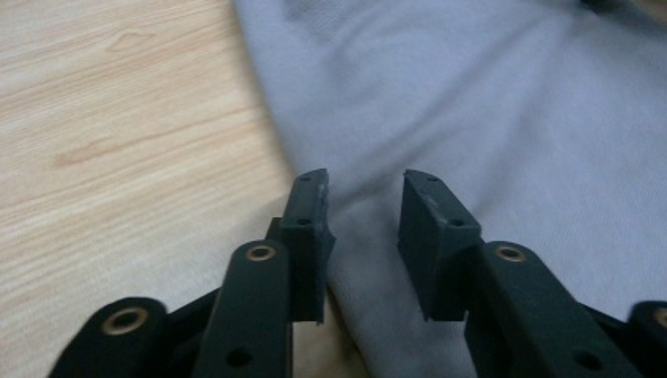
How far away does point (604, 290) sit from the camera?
9.0 cm

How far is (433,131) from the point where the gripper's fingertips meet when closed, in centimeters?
3.9

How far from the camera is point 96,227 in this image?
0.371 ft

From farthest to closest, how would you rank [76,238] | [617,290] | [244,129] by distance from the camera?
[244,129], [76,238], [617,290]

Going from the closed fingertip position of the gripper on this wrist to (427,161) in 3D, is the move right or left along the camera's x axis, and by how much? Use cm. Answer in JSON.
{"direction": "right", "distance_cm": 2.1}

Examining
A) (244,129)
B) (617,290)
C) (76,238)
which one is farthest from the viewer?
(244,129)

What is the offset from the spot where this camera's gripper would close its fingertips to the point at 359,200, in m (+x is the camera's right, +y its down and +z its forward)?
(-0.002, -0.004, -0.010)

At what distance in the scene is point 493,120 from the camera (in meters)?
0.125

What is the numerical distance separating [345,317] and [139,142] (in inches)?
4.04

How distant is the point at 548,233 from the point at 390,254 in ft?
0.153

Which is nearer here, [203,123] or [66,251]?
[66,251]

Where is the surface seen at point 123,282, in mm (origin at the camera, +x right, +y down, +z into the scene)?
(-65, 29, 104)

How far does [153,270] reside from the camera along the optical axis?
0.106m

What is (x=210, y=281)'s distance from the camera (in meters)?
0.105

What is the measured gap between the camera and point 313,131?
0.119 meters

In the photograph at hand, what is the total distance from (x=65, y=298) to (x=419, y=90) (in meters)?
0.138

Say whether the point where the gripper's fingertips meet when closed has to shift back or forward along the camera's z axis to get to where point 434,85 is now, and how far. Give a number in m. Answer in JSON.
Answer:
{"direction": "forward", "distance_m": 0.022}

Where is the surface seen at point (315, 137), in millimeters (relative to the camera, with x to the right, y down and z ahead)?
(-6, -18, 117)

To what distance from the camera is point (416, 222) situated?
8.4 cm

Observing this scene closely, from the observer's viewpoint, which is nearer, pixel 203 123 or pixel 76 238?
pixel 76 238

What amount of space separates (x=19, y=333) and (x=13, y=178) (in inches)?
2.27

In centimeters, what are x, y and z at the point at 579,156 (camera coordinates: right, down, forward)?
(8.3, -1.1, 11.5)

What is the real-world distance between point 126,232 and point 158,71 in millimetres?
77

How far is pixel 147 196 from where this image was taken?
0.391ft

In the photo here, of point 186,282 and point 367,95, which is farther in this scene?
point 367,95

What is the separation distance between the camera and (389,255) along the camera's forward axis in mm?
94

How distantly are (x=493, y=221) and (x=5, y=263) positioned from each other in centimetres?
15.1
